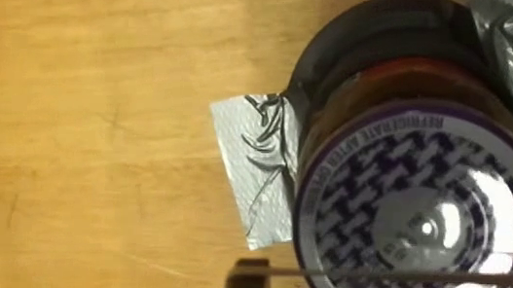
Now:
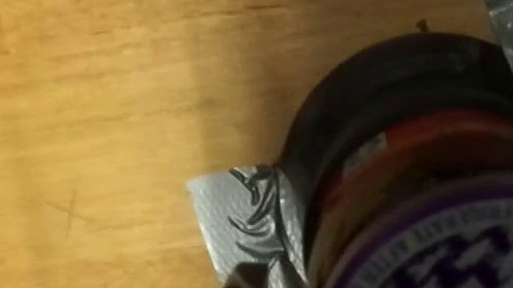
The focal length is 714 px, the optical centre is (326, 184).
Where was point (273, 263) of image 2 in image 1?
[275, 174]
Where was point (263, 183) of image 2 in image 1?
[271, 108]
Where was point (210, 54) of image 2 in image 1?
[235, 0]
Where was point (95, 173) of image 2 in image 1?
[137, 93]
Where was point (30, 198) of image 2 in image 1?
[83, 110]
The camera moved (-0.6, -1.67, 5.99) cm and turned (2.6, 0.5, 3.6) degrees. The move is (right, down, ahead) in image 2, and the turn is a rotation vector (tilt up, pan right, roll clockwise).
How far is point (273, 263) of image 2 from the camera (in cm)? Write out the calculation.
In image 1: (275, 174)
Lens distortion: small
Corrected for the turn = (275, 174) rotated by (-2.6, -0.5, -3.6) degrees = (269, 210)
Shift in y = 210 - 263 = -53 px
Pixels from centre = 210 - 184 = 26 px
Depth = (focal length * move down - pixels from centre * move ahead) / shift = (714 * (-1.67) - 26 * 5.99) / (-53) = (-1192.38 - 155.74) / (-53) = -1348.12 / (-53) = 25.4 cm
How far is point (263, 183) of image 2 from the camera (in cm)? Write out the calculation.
In image 1: (271, 108)
Lens distortion: small
Corrected for the turn = (271, 108) rotated by (-2.6, -0.5, -3.6) degrees = (261, 144)
Shift in y = 144 - 183 = -39 px
Pixels from centre = 144 - 184 = -40 px
Depth = (focal length * move down - pixels from centre * move ahead) / shift = (714 * (-1.67) - (-40) * 5.99) / (-39) = (-1192.38 - (-239.6)) / (-39) = -952.78 / (-39) = 24.4 cm
